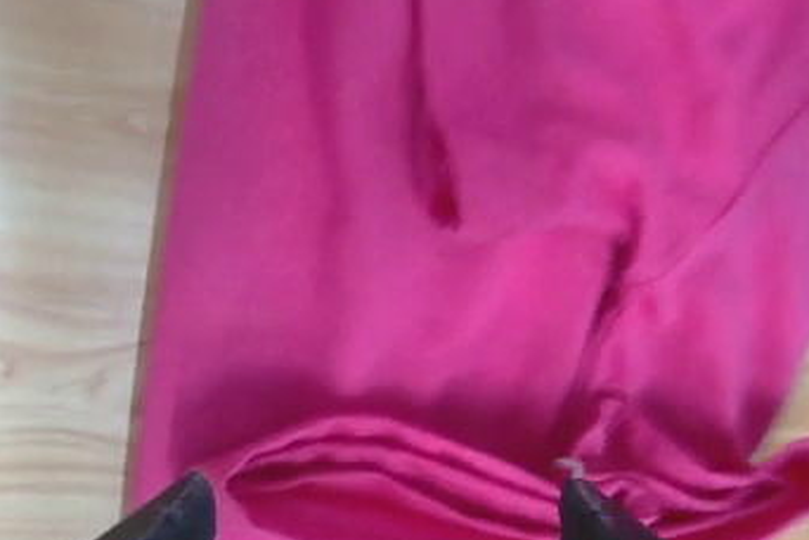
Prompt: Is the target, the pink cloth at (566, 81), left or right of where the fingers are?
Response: right

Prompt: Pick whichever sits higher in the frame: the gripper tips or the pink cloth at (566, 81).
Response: the pink cloth at (566, 81)

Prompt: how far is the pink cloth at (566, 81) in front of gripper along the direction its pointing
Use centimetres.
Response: about 10.9 centimetres

